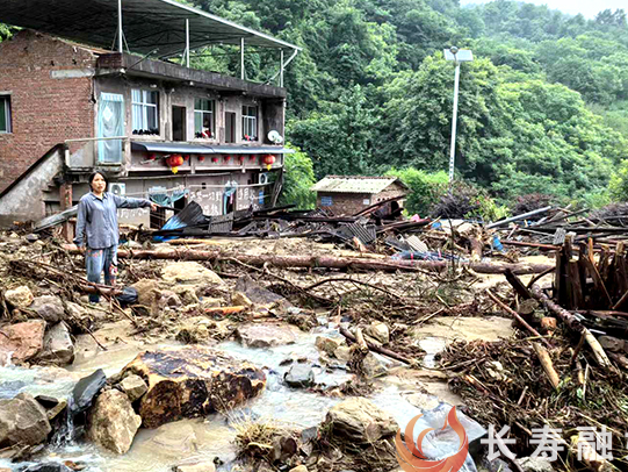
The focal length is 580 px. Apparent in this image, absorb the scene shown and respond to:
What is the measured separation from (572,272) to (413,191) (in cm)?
2715

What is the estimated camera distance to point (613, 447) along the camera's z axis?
5.57 meters

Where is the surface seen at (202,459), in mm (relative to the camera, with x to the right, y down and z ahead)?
(-930, 1863, 4798)

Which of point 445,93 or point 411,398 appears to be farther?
point 445,93

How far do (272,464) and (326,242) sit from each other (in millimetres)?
14230

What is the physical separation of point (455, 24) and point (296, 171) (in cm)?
3878

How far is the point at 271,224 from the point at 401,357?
542 inches

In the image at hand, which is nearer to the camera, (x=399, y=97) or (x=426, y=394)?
(x=426, y=394)

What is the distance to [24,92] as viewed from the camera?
1884 cm

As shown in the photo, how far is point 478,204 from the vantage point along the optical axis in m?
25.6

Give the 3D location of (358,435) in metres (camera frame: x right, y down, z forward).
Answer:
(0.37, 1.70, 4.99)

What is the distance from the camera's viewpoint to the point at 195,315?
8868 millimetres

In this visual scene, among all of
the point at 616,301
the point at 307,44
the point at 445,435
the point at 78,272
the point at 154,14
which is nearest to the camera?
the point at 445,435

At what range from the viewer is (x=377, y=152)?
42798mm

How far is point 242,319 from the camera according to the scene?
29.0 feet

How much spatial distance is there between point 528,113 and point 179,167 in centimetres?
3593

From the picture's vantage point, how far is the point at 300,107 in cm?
4444

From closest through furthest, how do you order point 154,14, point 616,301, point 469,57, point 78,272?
point 616,301 → point 78,272 → point 154,14 → point 469,57

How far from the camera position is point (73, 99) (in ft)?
59.7

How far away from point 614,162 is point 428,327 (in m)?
45.1

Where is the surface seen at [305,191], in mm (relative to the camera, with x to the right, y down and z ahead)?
(-507, -2666, 34865)

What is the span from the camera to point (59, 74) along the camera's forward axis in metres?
18.3

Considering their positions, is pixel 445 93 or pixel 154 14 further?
pixel 445 93
